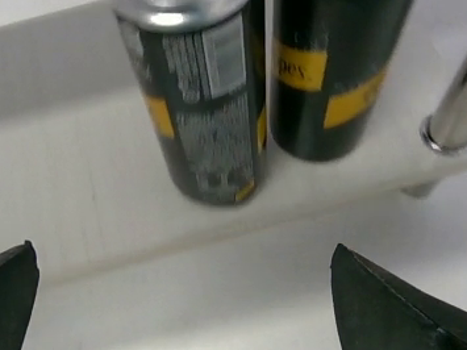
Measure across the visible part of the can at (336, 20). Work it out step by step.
Real size ≈ 5.0 cm
Endpoints: (274, 19), (403, 23)
Apparent size = √((403 - 274)² + (23 - 19)²) = 129 px
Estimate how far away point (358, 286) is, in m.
0.12
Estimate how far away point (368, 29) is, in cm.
19.6
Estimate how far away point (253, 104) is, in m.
0.22
